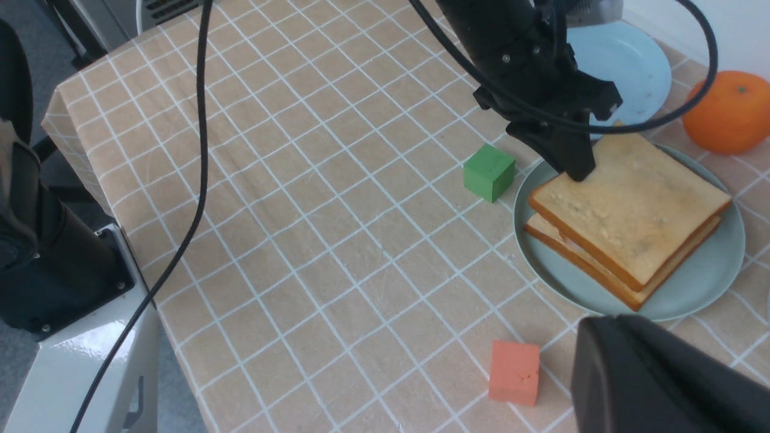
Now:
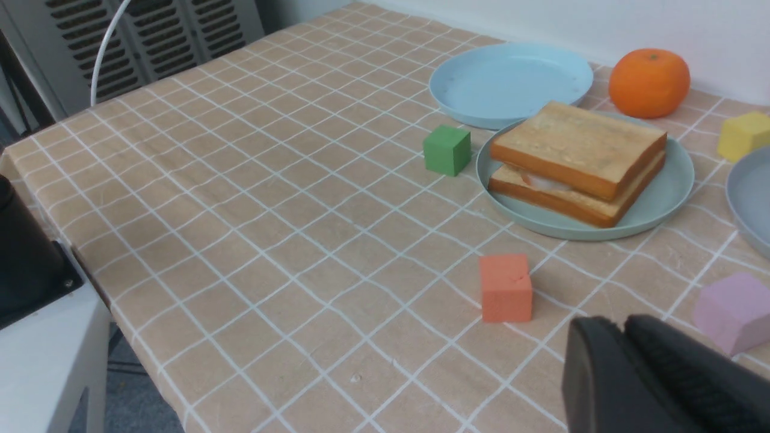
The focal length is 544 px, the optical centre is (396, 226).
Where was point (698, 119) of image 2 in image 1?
out of view
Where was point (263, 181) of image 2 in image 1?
[300, 176]
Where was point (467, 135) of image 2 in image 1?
[511, 163]
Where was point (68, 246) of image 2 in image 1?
[119, 231]
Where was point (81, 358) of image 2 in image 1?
[133, 363]
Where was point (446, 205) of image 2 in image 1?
[477, 242]
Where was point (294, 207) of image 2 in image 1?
[328, 217]
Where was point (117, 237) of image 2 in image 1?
[162, 227]
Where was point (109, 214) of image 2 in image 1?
[155, 196]
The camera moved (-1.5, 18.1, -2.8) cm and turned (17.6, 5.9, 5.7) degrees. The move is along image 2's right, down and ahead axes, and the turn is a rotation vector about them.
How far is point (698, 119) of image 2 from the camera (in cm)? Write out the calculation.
Match in image 1: out of view, so can't triangulate
Depth by eye: about 56.5 cm
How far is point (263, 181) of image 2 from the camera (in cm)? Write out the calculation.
Match in image 1: (300, 176)
Lens distortion: small
Without the rotation = (300, 176) rotated by (-17.6, -5.9, -5.7) degrees = (242, 359)
Shift in y = 359 - 181 = 178 px
Pixels from centre = 359 - 226 = 133 px
Depth = (focal length * move down - pixels from centre * move ahead) / shift = (544 * 18.1 - 133 * (-2.8)) / 178 = (9846.4 - (-372.4)) / 178 = 10218.8 / 178 = 57.4 cm
